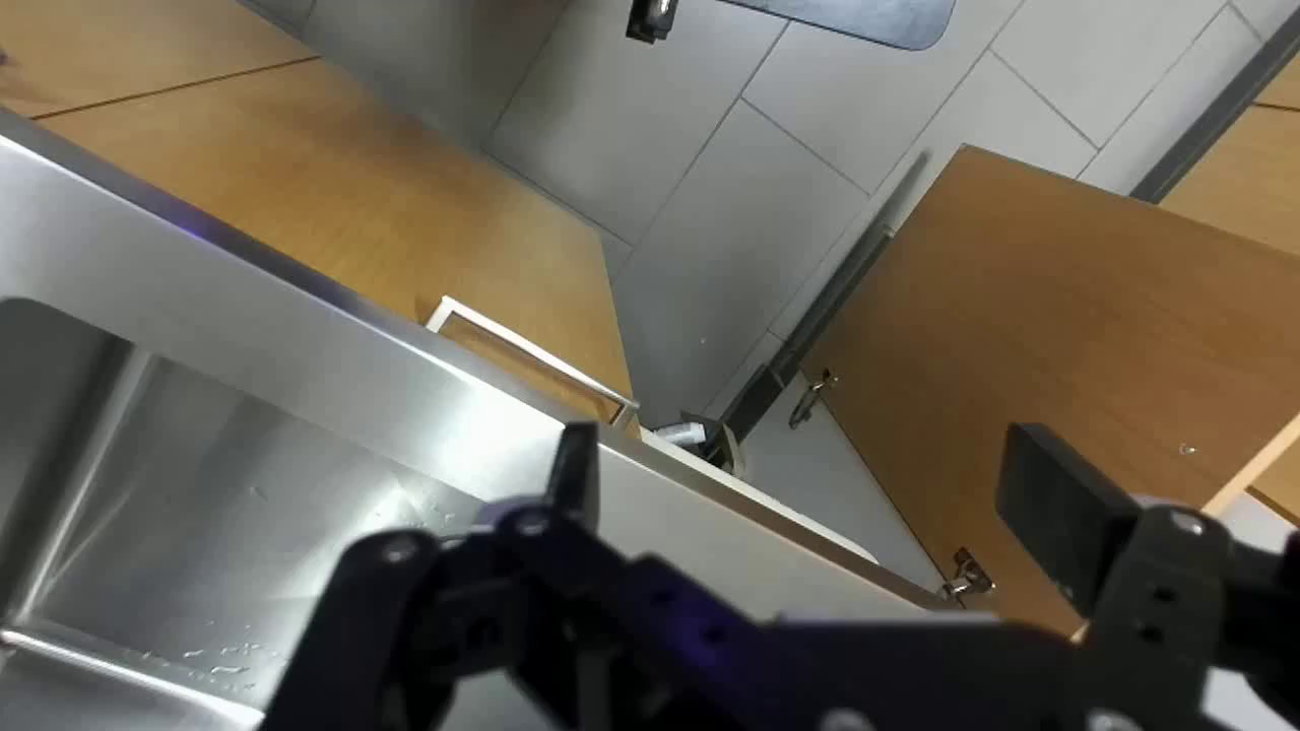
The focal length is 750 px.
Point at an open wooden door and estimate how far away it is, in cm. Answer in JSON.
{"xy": [1066, 335], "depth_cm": 88.8}
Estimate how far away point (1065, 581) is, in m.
0.133
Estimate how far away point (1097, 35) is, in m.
1.266
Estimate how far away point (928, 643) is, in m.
0.092
